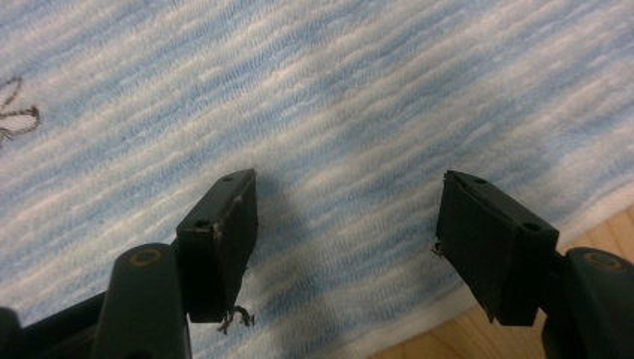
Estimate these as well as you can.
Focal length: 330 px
camera depth of the surface at x=370, y=29 - 11 cm
the cloth at x=352, y=112 z distance from camera - 11 cm
depth reading for the surface at x=153, y=65 - 12 cm
